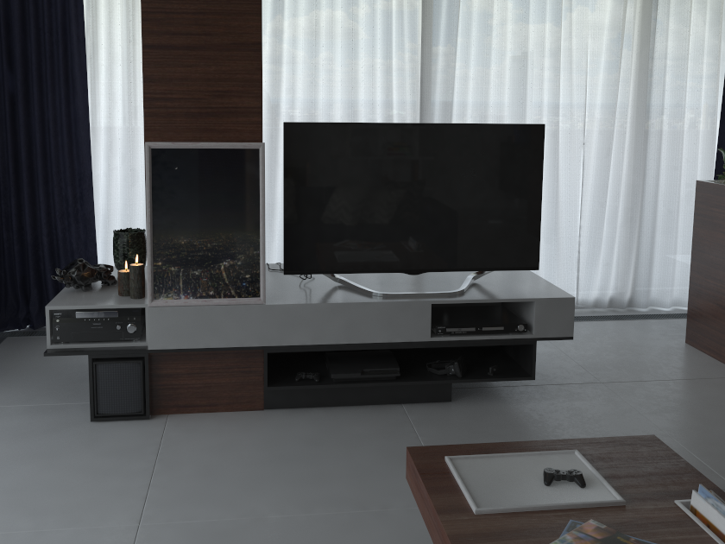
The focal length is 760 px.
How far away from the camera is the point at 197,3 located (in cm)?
308

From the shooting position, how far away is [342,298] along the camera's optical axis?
3466 mm

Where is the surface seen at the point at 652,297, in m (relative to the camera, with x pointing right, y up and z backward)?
(2.01, -0.17, -5.33)

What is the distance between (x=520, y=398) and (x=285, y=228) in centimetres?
137

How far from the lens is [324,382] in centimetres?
349

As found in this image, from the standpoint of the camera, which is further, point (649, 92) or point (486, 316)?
point (649, 92)

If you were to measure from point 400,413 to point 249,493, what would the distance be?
0.93 m

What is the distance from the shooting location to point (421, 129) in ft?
11.4

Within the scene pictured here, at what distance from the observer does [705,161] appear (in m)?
5.14

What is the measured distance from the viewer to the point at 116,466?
295 centimetres

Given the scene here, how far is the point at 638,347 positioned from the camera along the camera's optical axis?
448cm

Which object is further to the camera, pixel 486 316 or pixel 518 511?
pixel 486 316

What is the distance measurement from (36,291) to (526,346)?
2.90 m

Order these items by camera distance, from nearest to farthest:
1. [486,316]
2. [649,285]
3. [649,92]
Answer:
[486,316] → [649,92] → [649,285]

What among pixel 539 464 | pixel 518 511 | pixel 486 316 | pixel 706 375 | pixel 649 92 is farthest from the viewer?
pixel 649 92

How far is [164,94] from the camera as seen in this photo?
3139 mm

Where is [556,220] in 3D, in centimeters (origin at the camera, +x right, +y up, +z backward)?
(128, 34, -504)

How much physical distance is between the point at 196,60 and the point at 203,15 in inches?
7.5

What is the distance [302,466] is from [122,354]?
3.09 ft

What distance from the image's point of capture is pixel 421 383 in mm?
3522

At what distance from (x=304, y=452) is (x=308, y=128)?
1.40m

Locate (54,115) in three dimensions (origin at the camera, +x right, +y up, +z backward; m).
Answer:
(-1.82, 0.92, -4.42)

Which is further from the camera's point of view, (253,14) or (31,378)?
(31,378)
